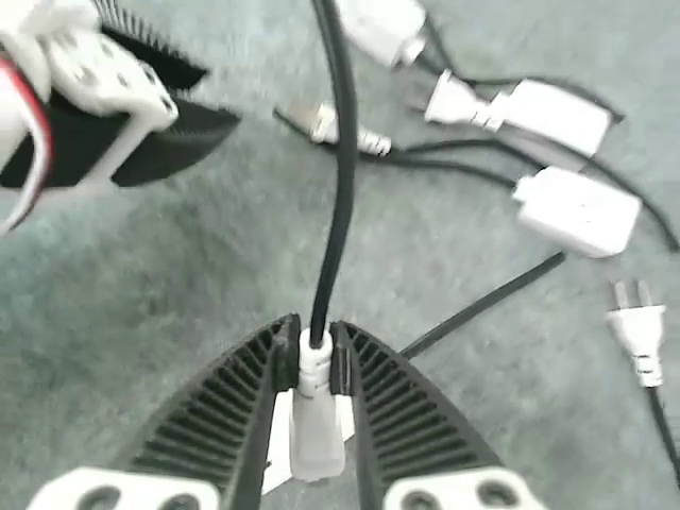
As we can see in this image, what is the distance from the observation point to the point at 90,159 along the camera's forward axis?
5.54 inches

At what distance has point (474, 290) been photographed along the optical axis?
0.25 meters

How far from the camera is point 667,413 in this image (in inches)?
9.76

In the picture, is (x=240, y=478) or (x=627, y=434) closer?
(x=240, y=478)

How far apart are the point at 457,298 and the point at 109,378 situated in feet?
0.55

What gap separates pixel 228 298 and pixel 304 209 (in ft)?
0.20

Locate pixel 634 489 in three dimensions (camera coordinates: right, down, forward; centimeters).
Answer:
(14.6, 11.6, 23.3)

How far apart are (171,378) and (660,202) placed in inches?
11.09

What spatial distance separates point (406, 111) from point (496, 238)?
0.09 meters

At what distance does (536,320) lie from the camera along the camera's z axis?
25.5cm

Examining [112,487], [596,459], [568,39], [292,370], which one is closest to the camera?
[112,487]

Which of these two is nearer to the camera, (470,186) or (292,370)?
(292,370)

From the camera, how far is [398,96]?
0.27m

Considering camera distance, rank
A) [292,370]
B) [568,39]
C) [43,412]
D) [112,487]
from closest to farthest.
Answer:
[112,487], [292,370], [43,412], [568,39]

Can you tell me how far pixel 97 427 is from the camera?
0.20 meters

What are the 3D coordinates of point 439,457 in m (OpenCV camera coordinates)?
(0.018, 0.036, 0.084)

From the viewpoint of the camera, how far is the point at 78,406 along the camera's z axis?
197 mm

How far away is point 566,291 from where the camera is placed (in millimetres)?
261

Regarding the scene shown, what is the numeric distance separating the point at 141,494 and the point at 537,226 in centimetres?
23.3

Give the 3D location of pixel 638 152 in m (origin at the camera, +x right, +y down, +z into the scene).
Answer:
(0.180, -0.058, 0.287)

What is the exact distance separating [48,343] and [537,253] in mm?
241

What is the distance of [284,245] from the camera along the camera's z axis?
0.781 feet

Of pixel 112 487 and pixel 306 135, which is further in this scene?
pixel 306 135
